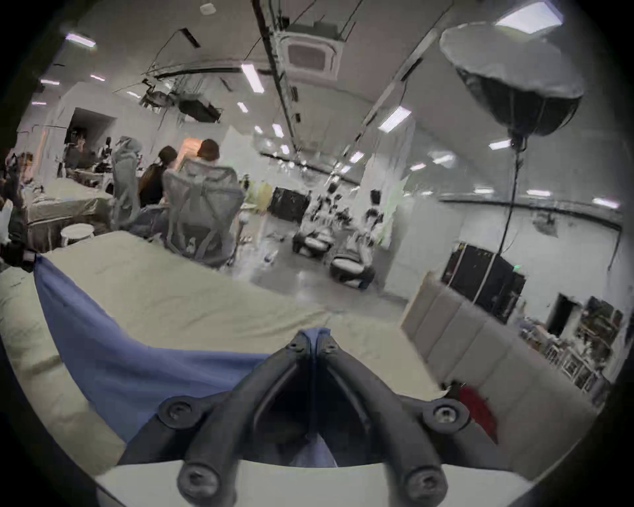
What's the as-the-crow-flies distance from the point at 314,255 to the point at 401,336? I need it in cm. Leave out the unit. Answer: 284
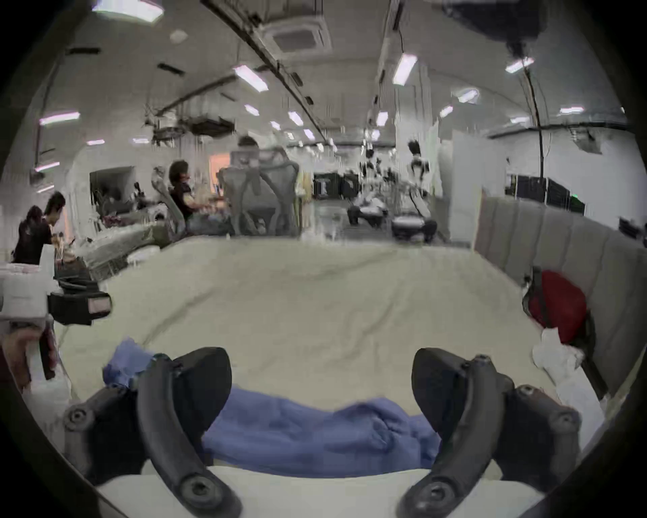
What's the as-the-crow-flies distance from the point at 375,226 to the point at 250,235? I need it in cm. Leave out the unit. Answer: 280
